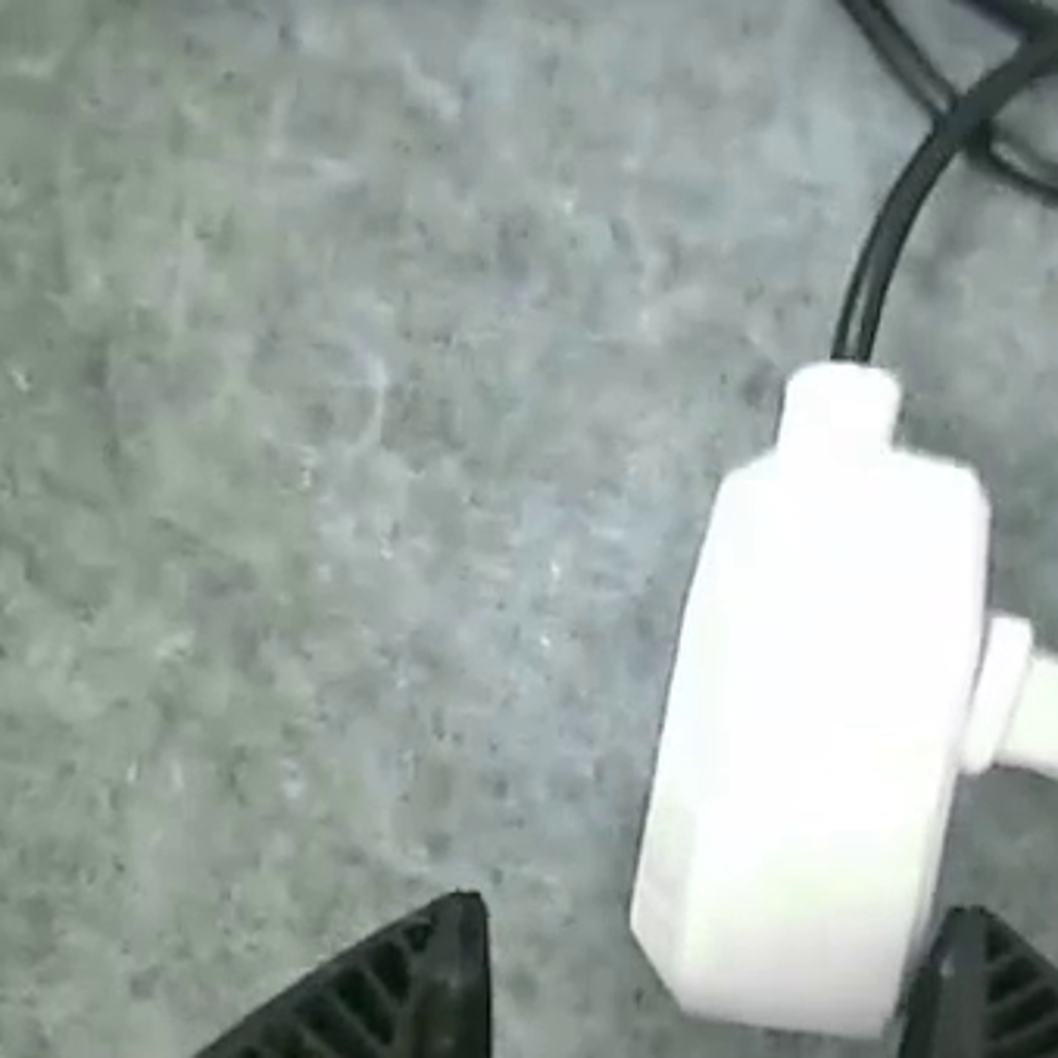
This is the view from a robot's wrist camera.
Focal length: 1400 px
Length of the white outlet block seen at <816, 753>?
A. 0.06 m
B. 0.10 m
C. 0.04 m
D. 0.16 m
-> A
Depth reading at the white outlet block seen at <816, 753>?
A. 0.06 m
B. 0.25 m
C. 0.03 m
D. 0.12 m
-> D
